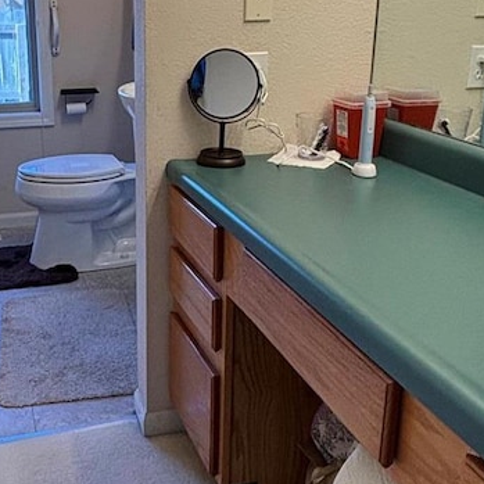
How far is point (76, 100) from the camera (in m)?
3.551
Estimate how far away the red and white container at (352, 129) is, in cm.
168.3
